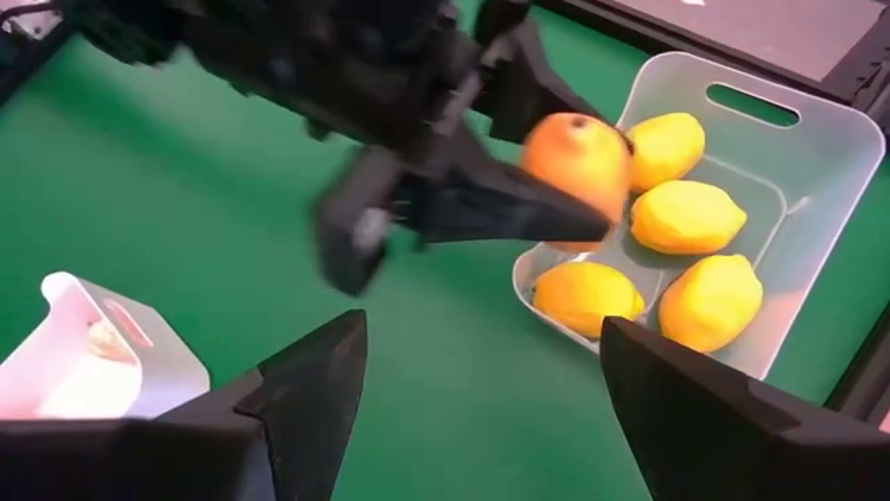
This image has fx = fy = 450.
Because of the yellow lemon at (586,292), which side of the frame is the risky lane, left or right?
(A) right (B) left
(A)
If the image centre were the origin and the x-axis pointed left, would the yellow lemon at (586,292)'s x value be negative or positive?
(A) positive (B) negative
(B)
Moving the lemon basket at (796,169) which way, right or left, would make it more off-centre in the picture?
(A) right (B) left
(A)
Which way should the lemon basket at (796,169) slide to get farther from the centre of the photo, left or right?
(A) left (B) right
(B)
